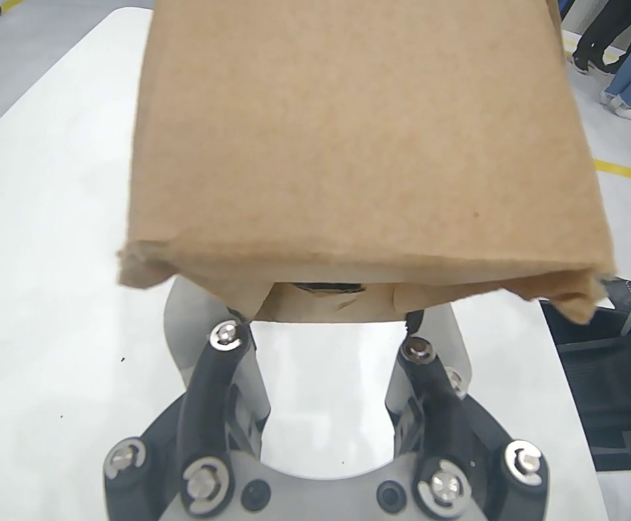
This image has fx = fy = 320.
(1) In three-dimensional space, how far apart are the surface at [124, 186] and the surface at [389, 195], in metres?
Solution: 0.335 metres
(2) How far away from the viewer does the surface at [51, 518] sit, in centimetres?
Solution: 16.4 centimetres
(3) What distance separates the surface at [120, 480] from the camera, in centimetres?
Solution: 6.6 centimetres
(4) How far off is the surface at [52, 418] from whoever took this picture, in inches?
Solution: 7.6 inches
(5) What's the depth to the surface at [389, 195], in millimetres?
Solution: 43 millimetres
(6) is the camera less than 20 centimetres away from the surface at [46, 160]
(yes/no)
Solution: no
